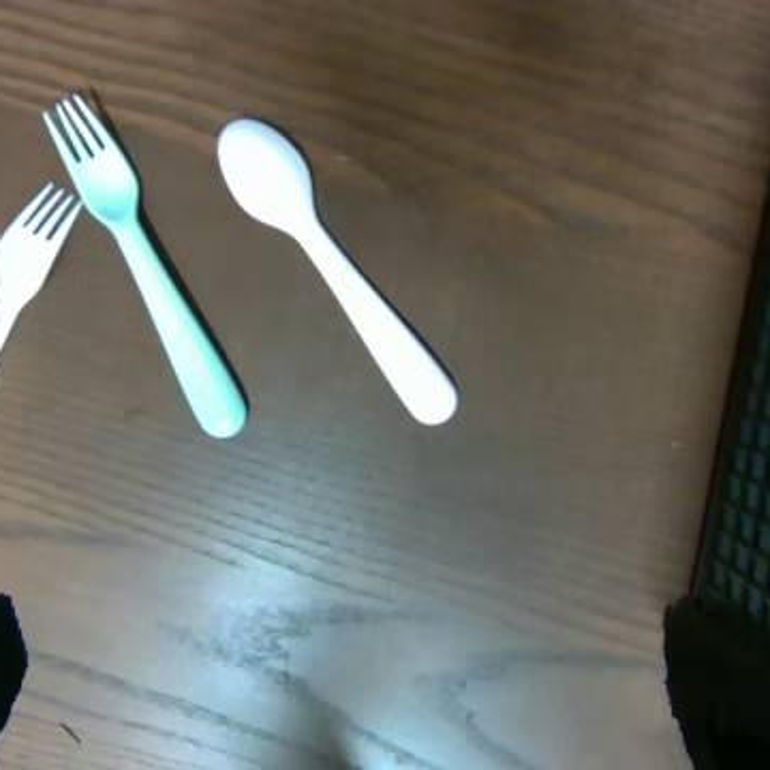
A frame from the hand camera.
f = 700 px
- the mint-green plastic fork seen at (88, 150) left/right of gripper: Left.
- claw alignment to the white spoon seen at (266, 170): Left by 30 mm and up by 23 mm.
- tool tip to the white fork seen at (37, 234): 272 mm.
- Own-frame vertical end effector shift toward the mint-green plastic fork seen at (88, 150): Up.
